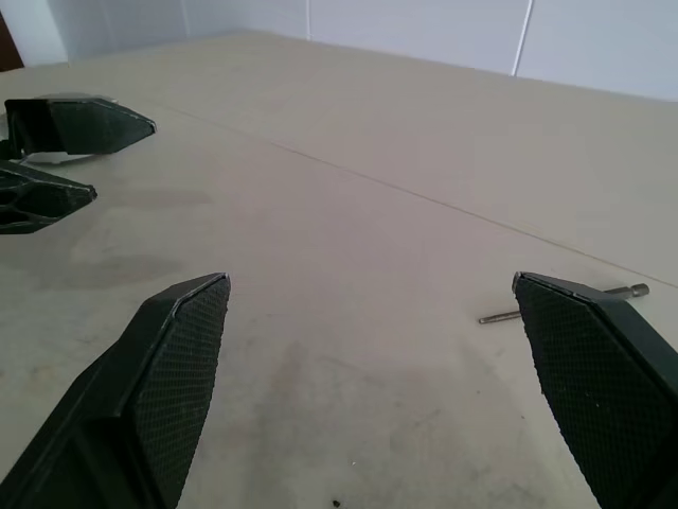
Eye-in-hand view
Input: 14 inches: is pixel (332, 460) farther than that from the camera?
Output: no
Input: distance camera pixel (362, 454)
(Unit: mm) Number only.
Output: 153
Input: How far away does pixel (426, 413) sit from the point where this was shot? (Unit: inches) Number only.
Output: 6.5
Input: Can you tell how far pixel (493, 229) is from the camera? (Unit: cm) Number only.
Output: 26.7
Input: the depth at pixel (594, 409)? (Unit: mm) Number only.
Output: 72
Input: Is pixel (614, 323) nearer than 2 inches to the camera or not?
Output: no
